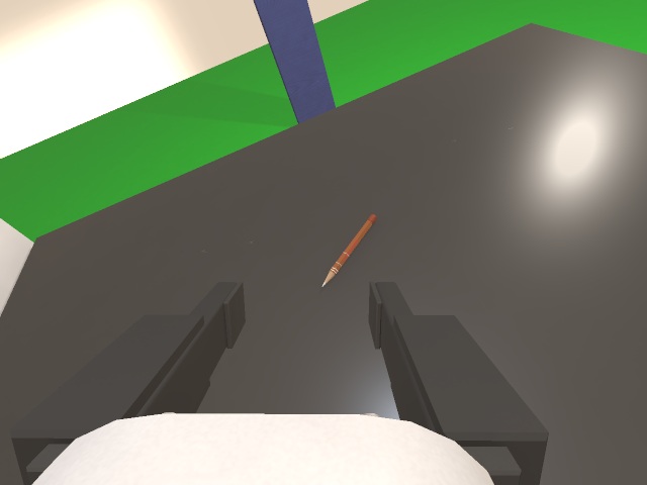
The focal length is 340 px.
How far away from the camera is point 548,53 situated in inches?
21.29

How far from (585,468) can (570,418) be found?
1.13 inches

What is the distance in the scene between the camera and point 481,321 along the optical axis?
0.957ft

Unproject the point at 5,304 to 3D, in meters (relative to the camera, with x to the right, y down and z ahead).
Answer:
(-0.491, 0.096, 0.524)

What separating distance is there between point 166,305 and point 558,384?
0.40 m

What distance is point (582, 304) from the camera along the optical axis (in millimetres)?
278

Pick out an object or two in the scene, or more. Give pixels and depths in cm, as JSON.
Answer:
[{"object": "pencil", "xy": [350, 248], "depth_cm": 37.7}]

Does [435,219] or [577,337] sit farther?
[435,219]

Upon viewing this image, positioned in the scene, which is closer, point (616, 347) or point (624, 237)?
point (616, 347)

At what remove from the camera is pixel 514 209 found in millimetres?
359

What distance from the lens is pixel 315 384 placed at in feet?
0.97

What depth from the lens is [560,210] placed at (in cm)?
34.3

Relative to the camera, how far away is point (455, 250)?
0.35 meters

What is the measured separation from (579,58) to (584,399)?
513mm

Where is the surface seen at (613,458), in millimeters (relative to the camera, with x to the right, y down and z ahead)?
(182, 136, 213)

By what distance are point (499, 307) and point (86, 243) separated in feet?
1.97

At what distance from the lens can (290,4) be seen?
2028 mm

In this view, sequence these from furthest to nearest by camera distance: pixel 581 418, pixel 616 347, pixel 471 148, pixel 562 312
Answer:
1. pixel 471 148
2. pixel 562 312
3. pixel 616 347
4. pixel 581 418
